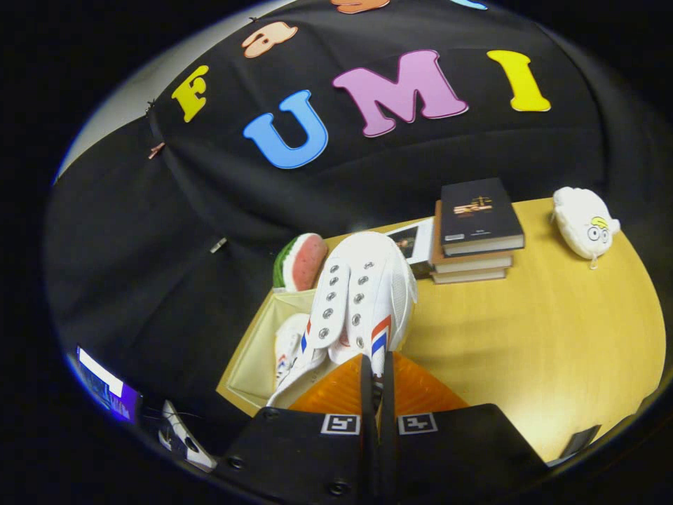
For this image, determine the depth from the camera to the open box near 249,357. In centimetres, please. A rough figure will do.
Its depth is about 40 cm.

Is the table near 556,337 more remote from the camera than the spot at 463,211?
Nope

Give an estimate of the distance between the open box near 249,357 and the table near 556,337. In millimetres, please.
The distance is about 583 mm.

